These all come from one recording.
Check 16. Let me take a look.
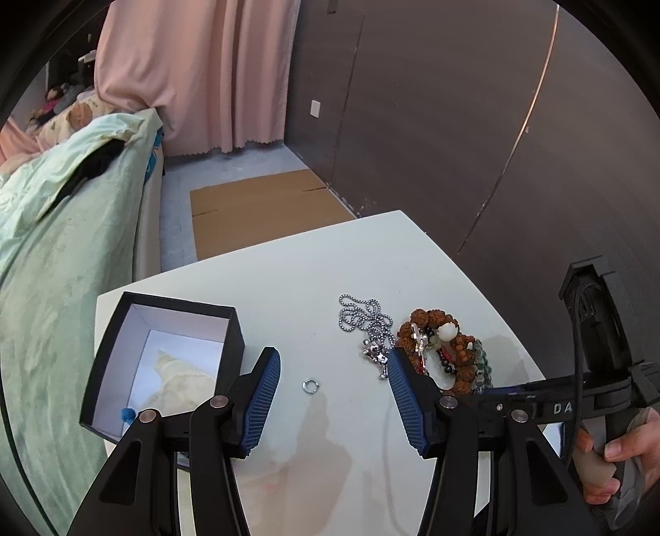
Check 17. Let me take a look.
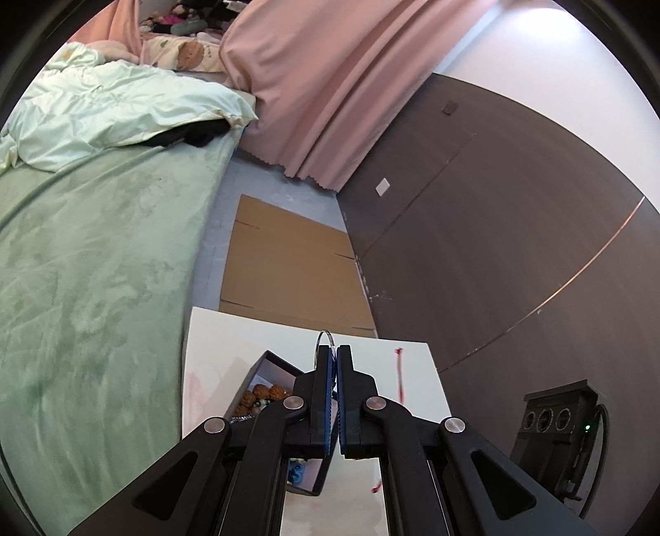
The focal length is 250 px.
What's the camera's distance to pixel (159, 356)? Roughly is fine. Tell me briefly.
Maybe 213mm.

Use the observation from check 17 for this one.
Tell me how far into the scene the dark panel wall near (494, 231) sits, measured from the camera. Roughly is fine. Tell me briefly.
I'd say 709mm.

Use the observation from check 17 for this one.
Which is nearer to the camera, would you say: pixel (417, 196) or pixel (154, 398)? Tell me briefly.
Pixel (154, 398) is closer.

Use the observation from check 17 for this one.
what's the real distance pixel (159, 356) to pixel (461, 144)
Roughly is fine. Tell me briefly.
Best guess: 1209mm.

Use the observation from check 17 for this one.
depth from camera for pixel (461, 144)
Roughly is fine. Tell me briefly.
Depth: 870mm.

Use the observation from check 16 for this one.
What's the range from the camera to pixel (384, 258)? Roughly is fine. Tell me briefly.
I'd say 290mm.

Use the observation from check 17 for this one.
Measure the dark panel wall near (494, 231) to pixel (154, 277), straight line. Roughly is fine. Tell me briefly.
Straight line: 902mm.

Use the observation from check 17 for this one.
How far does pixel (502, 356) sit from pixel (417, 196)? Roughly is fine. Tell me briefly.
769mm or so.

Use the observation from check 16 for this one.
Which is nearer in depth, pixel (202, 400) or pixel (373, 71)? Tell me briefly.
The nearer one is pixel (202, 400).

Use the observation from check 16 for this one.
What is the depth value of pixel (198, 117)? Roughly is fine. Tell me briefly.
The depth is 1022mm.

